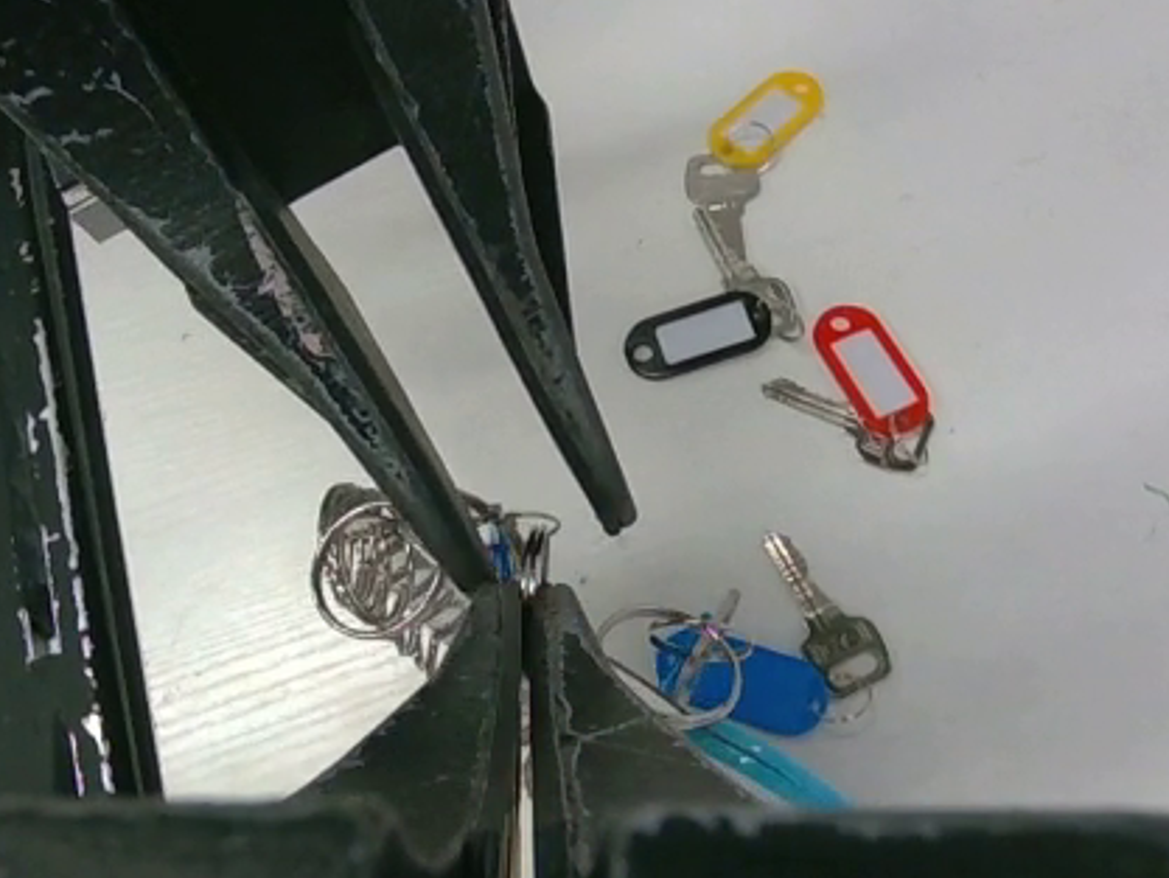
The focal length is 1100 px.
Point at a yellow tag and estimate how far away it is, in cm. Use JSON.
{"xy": [763, 119], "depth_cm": 38.0}
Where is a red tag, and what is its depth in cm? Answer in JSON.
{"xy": [873, 366], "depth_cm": 34.0}
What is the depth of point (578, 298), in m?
0.363
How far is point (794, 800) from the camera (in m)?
0.297
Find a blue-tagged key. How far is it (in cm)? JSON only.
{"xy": [755, 680], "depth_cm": 30.7}
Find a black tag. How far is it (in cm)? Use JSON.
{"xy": [707, 335], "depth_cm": 35.0}
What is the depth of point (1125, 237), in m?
0.351
